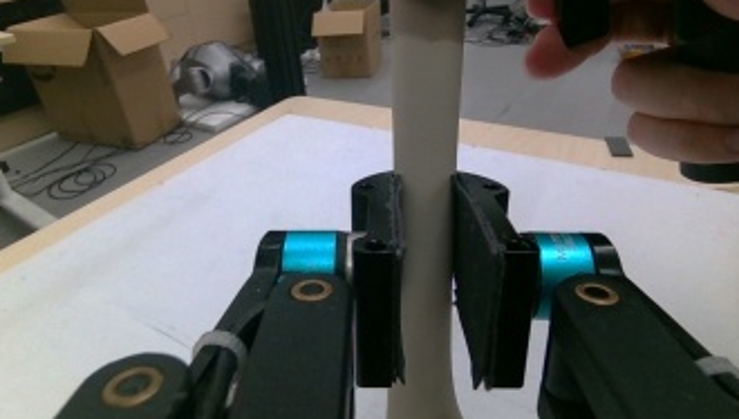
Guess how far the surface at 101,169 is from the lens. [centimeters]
About 199.6 cm from the camera.
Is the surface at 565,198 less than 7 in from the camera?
No.
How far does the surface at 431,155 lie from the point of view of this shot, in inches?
Somewhere near 3.7 in.
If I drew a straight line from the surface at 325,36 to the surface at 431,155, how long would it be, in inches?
Estimated: 105.9 in.
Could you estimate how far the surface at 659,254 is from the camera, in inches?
It's 13.4 in away.
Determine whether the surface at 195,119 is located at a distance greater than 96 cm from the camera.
Yes.
